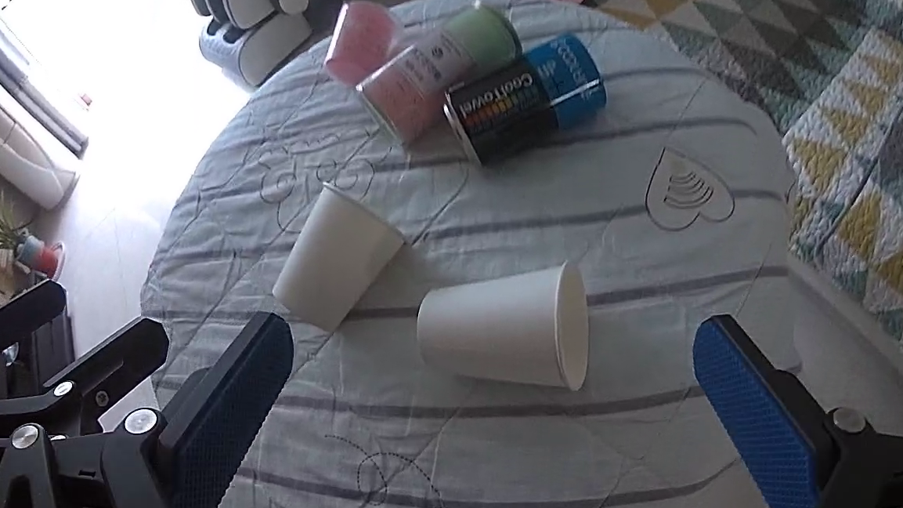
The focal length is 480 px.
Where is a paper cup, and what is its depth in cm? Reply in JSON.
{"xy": [518, 326], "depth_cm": 23.5}
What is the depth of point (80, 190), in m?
1.767
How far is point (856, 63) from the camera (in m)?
0.722
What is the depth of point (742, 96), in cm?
74.5
